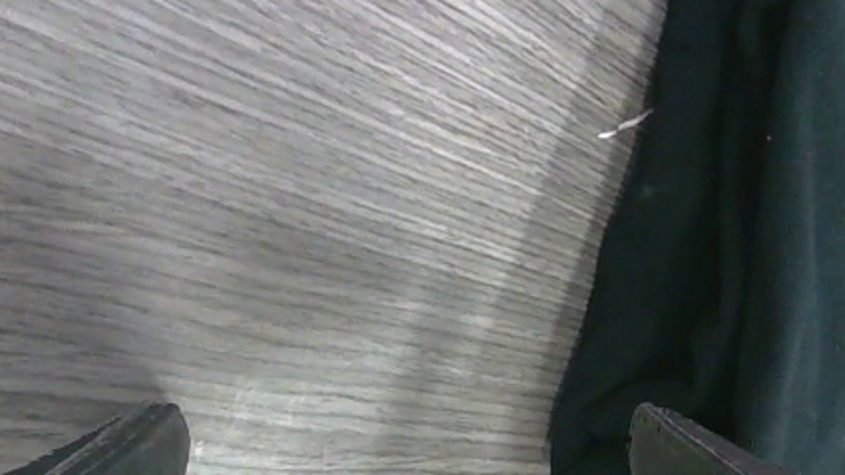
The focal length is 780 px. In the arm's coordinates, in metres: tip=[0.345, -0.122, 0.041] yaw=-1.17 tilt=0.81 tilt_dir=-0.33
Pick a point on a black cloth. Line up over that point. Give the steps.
Black cloth: at (828, 241)
Spot straight below the gripper: (329, 374)
Offset right in the image ≈ 0.098 m
Offset up in the image ≈ 0.027 m
Image right, in the arm's axes = (cos(yaw), sin(yaw)) = (cos(-1.17), sin(-1.17)) = (0.390, -0.921)
Image up, in the arm's axes = (-sin(yaw), cos(yaw)) = (0.921, 0.390)
Move = offset right * image right + offset up * image up = 0.098 * (0.390, -0.921) + 0.027 * (0.921, 0.390) = (0.063, -0.080) m
New position = tip + move = (0.345, -0.122) + (0.063, -0.080) = (0.408, -0.202) m
Length of the move = sqrt(0.063^2 + (-0.080)^2) = 0.102 m
Lined up before moving (within 0.02 m)? 0.102 >= 0.02, so no
